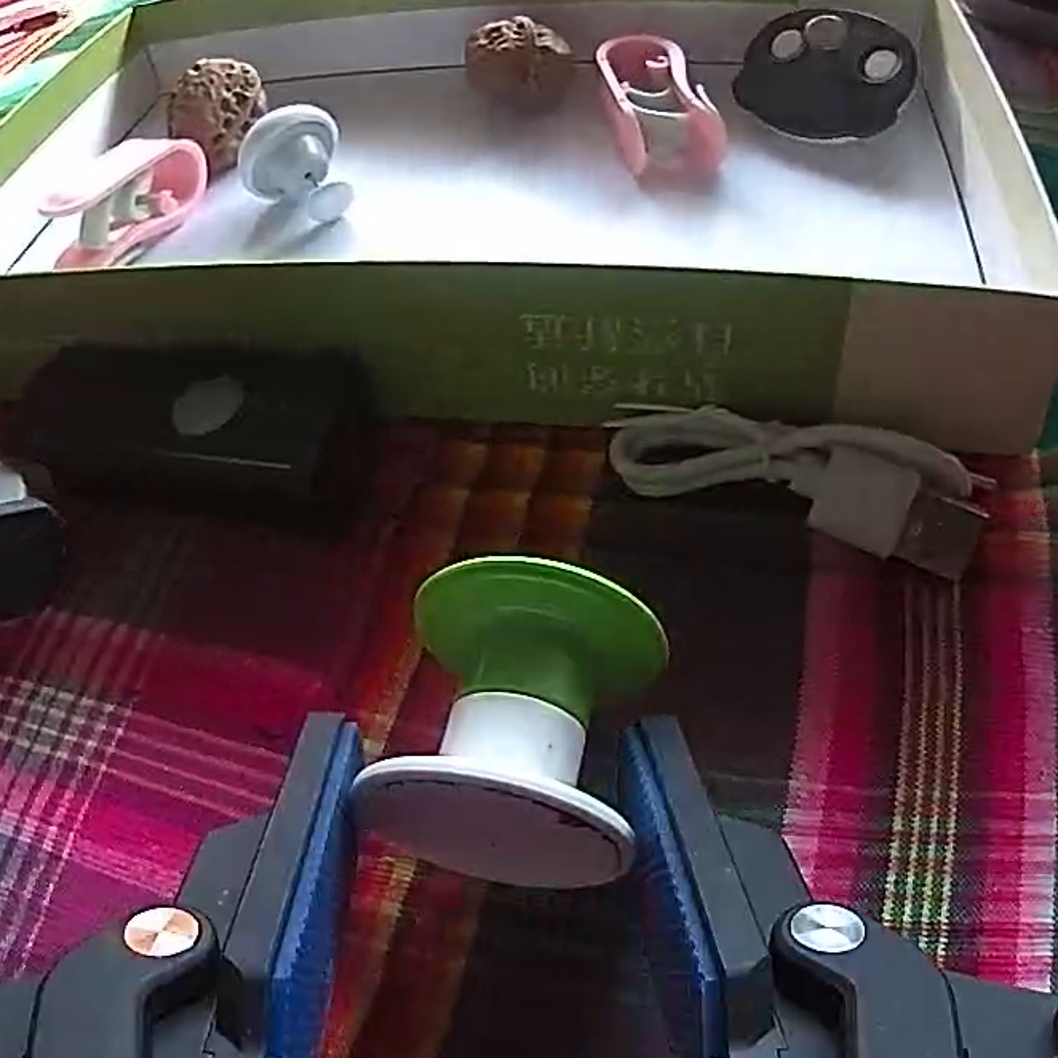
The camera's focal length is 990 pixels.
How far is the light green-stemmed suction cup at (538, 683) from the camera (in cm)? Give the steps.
Physical size ≈ 3.9 cm
Edge pixels: (475, 875), (577, 567)
Size in pixels = √((577 - 475)² + (875 - 567)²) = 324 px
Distance from the camera = focal length × physical size / size in pixels = 990 × 3.9 / 324 = 11.9 cm
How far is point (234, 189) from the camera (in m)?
0.242
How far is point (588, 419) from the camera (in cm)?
16.6
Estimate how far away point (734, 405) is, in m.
0.156
